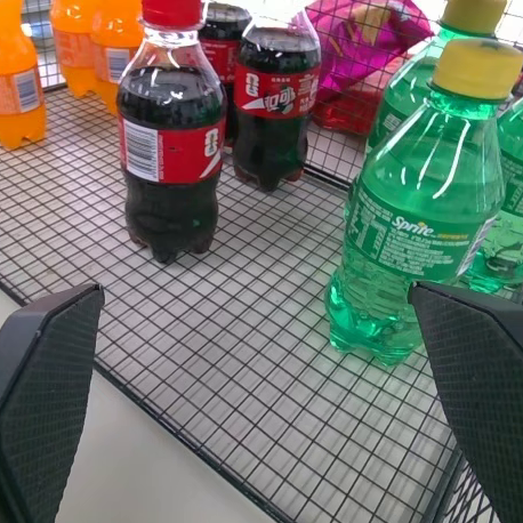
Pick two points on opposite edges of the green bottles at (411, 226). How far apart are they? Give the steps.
Actual size: about 15.8 cm
Opposite edges: (350, 350), (502, 44)
Size in the image = sqrt((502 - 350)^2 + (350 - 44)^2) = 342 px
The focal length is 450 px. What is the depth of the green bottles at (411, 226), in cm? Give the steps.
Distance = focal length * actual size / size in the image = 450 * 15.8 / 342 = 20.8 cm
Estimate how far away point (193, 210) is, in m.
0.282
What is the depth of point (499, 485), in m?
0.072
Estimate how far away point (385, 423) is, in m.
0.233
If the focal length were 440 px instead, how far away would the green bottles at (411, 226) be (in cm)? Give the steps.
Distance = focal length * actual size / size in the image = 440 * 15.8 / 342 = 20.3 cm
